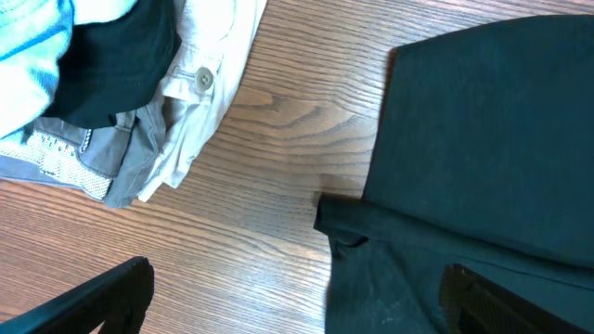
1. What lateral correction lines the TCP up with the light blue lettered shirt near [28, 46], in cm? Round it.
left by 11 cm
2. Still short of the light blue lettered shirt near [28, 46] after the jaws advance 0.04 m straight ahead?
yes
